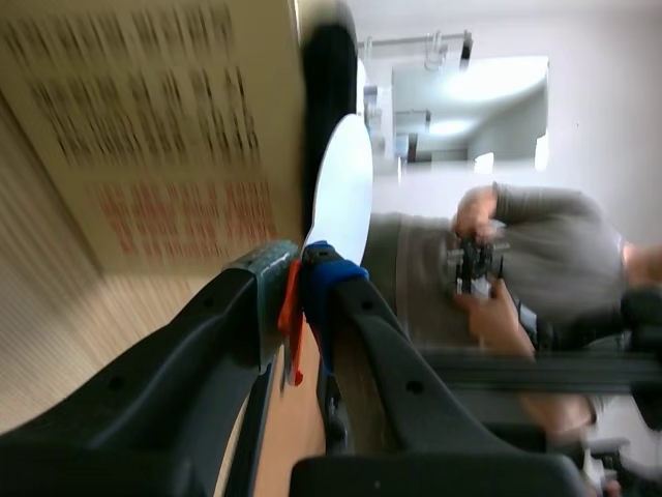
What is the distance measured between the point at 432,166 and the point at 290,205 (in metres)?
2.399

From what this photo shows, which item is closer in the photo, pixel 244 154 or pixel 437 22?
pixel 244 154

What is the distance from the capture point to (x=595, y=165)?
2.281 meters

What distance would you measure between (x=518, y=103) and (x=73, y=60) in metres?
2.669

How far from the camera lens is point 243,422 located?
0.362 m

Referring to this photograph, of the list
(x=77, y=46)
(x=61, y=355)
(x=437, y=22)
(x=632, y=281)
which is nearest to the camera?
(x=77, y=46)

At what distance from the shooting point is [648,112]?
219.9cm

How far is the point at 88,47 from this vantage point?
11.8 cm

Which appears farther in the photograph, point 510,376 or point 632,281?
point 632,281

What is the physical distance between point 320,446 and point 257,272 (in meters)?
0.728

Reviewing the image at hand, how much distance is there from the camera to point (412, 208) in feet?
8.106

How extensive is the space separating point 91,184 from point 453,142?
2.597 m

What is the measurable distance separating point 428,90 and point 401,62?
0.240 m

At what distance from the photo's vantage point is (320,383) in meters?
0.714

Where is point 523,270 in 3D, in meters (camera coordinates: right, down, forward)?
(0.401, 0.053, 0.864)

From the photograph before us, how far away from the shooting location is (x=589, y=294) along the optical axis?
0.845 m

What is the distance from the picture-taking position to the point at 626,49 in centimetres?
216.9

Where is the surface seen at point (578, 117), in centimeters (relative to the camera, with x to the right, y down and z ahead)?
(136.3, -72.6, 225.6)

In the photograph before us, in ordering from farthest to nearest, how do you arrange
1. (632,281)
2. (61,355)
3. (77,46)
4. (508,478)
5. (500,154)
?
(500,154) > (632,281) > (61,355) > (77,46) > (508,478)

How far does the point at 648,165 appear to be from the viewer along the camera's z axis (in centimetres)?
223.8

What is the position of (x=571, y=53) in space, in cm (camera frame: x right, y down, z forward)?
(129.8, -106.8, 221.0)

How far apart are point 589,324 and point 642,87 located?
2059mm

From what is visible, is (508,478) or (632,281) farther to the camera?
(632,281)
